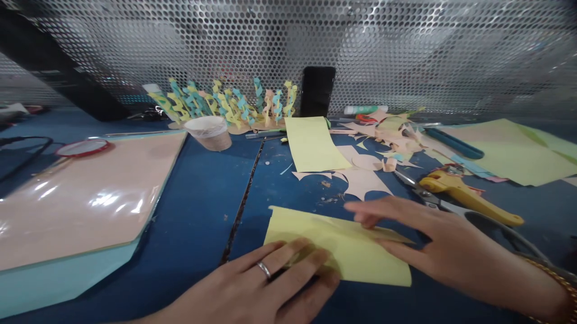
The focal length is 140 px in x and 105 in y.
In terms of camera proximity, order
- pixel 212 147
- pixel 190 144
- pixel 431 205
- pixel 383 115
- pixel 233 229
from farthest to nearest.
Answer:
pixel 383 115
pixel 190 144
pixel 212 147
pixel 431 205
pixel 233 229

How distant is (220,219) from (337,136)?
33.3 cm

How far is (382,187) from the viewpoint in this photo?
9.35 inches

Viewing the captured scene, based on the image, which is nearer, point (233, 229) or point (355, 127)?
point (233, 229)

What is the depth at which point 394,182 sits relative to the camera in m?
0.248

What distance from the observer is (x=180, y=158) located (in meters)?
0.285

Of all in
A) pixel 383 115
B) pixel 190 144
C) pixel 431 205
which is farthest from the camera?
pixel 383 115

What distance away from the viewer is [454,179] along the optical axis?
8.99 inches

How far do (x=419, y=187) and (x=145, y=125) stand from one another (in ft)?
2.178

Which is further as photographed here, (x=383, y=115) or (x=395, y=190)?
(x=383, y=115)

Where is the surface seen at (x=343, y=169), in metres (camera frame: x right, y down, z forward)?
(0.099, 0.020, 0.268)

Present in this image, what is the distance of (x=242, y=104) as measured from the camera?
0.344 metres

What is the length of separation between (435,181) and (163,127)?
62.0 cm

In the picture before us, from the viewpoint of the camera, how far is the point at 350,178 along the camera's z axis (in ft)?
0.825

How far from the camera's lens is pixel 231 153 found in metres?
0.299

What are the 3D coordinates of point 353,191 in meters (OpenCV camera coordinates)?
(0.102, 0.065, 0.231)

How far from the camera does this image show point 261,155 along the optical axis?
29.8 centimetres

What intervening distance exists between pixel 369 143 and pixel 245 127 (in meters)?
0.316

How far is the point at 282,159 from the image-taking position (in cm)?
29.0

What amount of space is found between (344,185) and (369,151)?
141mm

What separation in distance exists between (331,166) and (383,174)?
9.6 cm

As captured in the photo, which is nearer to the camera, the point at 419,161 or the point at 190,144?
the point at 419,161

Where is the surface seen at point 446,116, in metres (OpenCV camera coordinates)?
(0.491, -0.190, 0.448)
